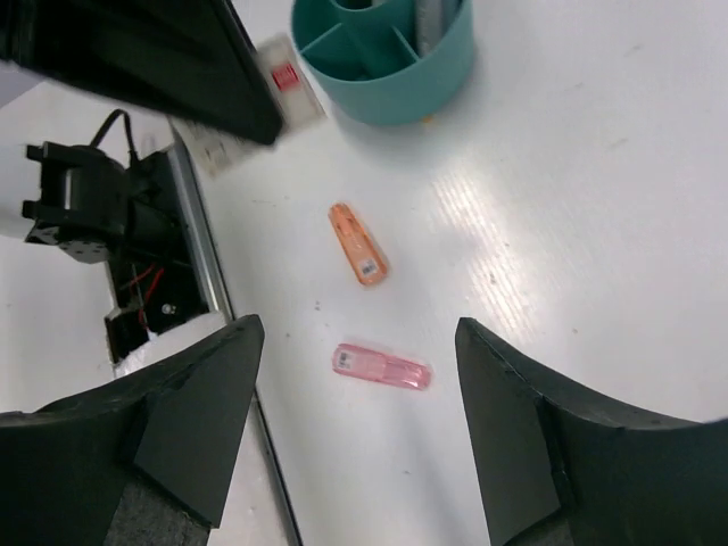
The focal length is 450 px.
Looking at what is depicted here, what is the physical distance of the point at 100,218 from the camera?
36.1 centimetres

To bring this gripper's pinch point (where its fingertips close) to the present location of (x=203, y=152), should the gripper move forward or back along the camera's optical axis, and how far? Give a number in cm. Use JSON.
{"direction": "forward", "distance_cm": 3.6}

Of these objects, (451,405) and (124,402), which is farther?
(451,405)

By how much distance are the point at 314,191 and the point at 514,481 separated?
0.389 meters

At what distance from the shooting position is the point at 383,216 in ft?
1.375

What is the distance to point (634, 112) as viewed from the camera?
37.2 centimetres

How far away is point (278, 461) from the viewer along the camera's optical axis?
407 millimetres

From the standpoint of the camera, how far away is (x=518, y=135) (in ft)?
1.301

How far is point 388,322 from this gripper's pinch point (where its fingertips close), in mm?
252

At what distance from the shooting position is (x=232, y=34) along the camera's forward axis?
0.489 feet

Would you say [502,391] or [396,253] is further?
[396,253]

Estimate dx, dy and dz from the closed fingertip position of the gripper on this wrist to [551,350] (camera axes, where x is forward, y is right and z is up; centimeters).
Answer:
(20.6, 14.7, -4.6)

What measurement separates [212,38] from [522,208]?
0.981ft

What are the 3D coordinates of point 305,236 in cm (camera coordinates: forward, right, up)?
(43.9, -6.7, 3.3)

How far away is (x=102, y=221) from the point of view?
14.30 inches

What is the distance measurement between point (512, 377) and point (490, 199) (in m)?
0.321

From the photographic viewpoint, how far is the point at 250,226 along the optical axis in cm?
46.1

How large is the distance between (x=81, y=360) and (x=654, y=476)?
1.894 ft

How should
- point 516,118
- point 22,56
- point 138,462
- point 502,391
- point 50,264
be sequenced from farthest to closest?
point 50,264 → point 516,118 → point 22,56 → point 502,391 → point 138,462

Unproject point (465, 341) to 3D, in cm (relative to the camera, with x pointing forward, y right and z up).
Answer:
(13.2, 2.7, -2.1)

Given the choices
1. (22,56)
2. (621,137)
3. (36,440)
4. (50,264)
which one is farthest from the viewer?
(50,264)

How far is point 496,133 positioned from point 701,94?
16.3 centimetres

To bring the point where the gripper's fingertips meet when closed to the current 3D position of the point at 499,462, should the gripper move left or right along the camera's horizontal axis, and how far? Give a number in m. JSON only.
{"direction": "right", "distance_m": 0.033}

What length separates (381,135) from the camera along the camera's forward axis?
437 mm

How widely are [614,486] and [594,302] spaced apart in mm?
332

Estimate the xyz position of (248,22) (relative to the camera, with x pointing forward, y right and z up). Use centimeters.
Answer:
(51.5, -14.6, 28.8)

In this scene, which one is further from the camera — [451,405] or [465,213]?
[465,213]
